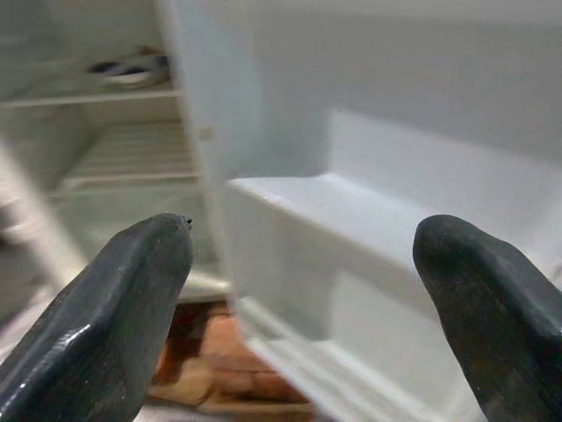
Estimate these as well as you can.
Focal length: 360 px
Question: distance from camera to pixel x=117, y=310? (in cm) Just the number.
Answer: 6.0

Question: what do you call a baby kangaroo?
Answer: a joey

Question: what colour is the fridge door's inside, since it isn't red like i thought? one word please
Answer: white

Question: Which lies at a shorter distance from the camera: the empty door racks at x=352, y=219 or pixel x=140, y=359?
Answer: pixel x=140, y=359

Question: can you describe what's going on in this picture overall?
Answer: a gripper with two dark fingers is in front of an open fridge, with the white inside of the door filling the right side. the shelves on the left look mostly empty apart from something dish-like on an upper one. there's also a blurry brownish-orange area near the bottom.

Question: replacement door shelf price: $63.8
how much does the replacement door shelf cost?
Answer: the replacement door shelf costs $63.8.

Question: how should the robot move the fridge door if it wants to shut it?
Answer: push it gently on its hinge

